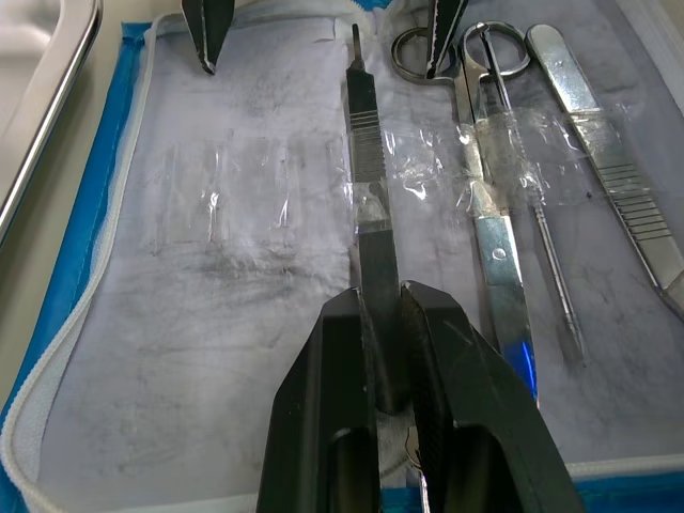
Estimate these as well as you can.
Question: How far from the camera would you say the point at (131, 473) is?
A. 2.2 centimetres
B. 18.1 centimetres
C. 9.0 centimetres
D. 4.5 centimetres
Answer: C

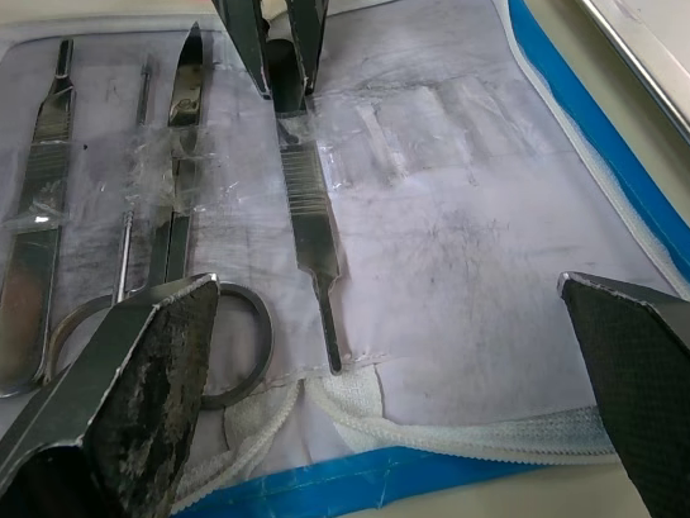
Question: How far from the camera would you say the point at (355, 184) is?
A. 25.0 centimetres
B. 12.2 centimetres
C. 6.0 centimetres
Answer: B

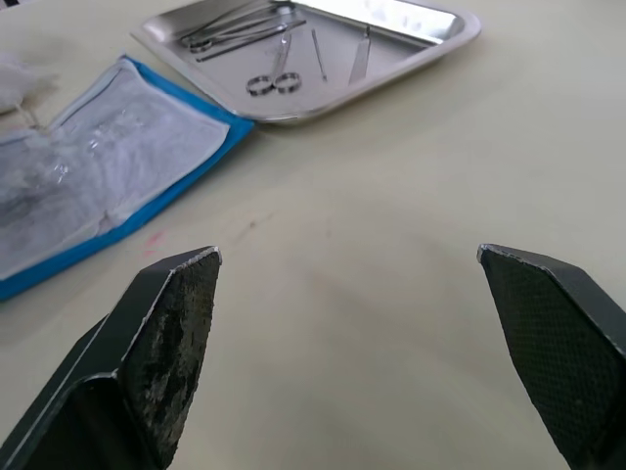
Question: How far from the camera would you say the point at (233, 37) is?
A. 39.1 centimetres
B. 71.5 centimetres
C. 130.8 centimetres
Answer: A

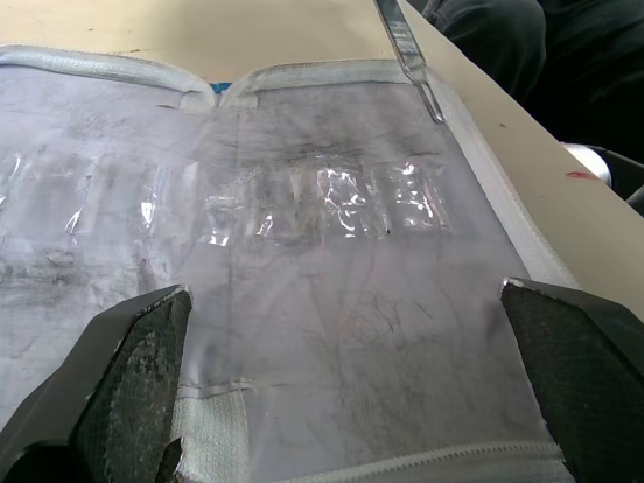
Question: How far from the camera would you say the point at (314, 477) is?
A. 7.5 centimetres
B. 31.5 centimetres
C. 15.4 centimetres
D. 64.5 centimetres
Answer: A

